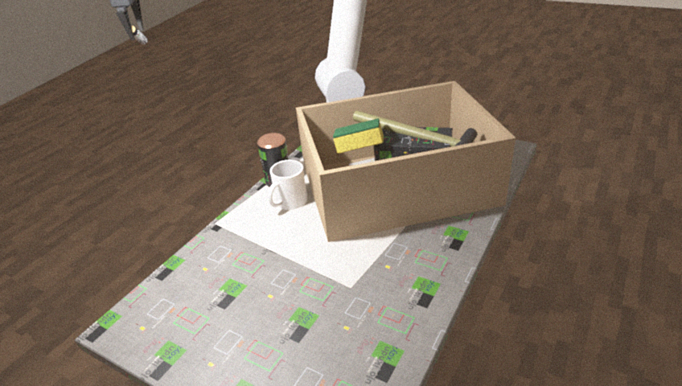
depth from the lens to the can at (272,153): 113.6 centimeters
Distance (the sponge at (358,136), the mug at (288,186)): 19.1 centimeters
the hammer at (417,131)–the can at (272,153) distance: 33.5 centimeters
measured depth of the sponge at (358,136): 105.5 centimeters
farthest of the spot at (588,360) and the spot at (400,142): the spot at (588,360)
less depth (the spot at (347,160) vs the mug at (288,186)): the mug at (288,186)
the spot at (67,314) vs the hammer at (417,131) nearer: the hammer at (417,131)
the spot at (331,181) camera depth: 94.3 centimeters
